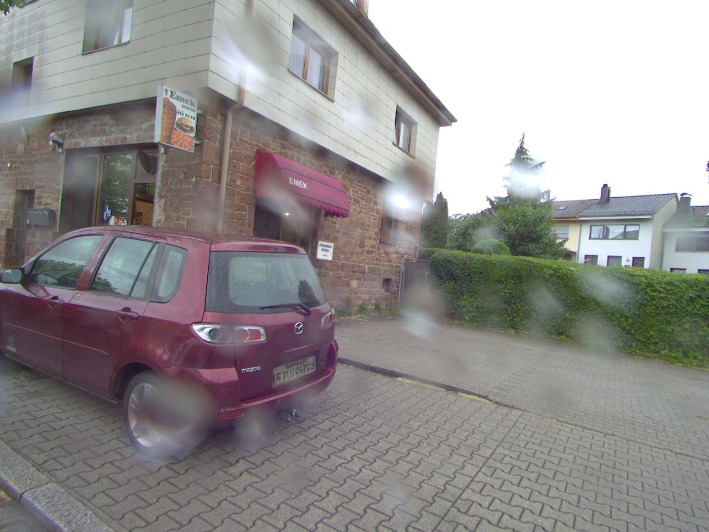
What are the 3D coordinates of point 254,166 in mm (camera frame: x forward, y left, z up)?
(8581, 1914, 1842)

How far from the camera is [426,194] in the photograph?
49.4 ft

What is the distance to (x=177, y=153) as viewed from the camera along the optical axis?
8029 millimetres

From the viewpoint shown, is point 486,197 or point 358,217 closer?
point 358,217

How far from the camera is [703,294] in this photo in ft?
32.5

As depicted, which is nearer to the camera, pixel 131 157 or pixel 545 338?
pixel 131 157

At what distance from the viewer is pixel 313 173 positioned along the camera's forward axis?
947 centimetres

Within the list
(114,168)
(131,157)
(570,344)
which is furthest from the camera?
(570,344)

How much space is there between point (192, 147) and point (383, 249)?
6854 millimetres

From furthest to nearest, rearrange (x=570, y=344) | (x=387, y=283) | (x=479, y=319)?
(x=387, y=283) > (x=479, y=319) > (x=570, y=344)

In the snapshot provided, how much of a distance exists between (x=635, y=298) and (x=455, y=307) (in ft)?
15.3

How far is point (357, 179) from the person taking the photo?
38.6 feet

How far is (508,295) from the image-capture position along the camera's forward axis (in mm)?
12103

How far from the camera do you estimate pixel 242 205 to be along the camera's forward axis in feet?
27.7

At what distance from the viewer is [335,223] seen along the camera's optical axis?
1107 centimetres

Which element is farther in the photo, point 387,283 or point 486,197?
point 486,197

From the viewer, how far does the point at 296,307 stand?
10.8 feet

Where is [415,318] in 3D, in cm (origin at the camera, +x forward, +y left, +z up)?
(1303, -184, -152)

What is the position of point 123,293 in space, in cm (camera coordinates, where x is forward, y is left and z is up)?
(366, 187, -22)

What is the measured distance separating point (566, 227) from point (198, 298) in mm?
43524

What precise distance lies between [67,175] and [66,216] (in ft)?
2.82

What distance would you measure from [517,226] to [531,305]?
685 centimetres

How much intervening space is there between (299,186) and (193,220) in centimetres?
207
